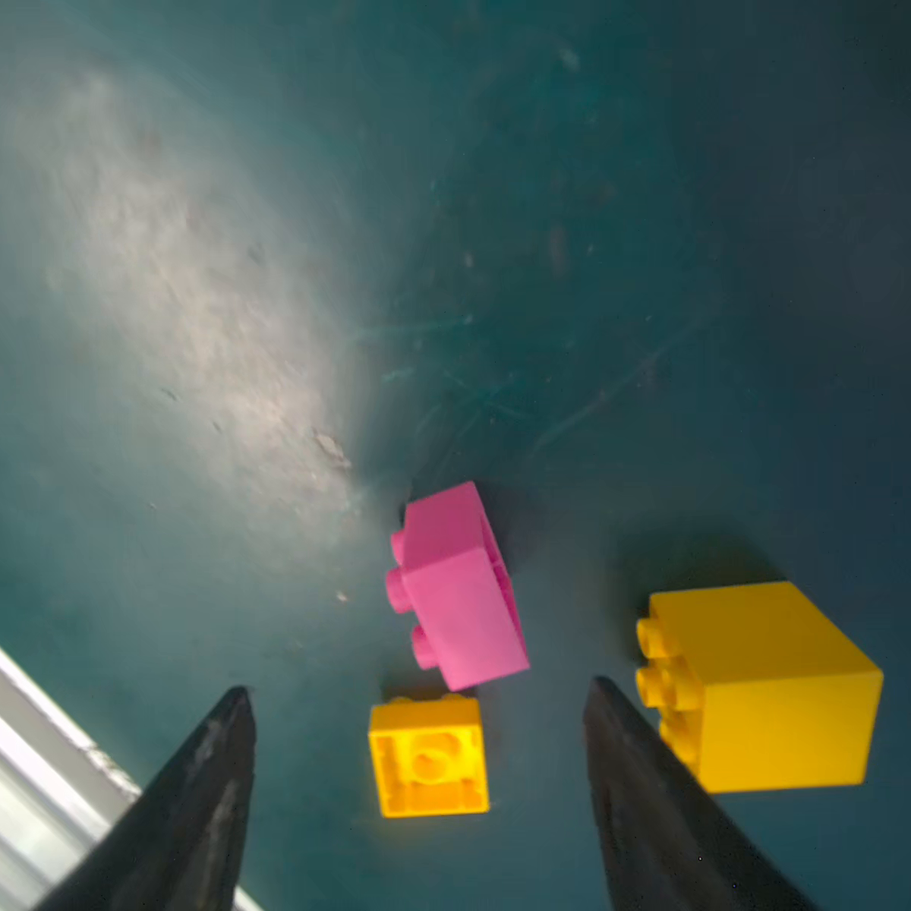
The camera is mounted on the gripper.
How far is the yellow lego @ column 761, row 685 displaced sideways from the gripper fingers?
83 mm to the right
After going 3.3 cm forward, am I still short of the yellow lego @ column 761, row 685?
Nope
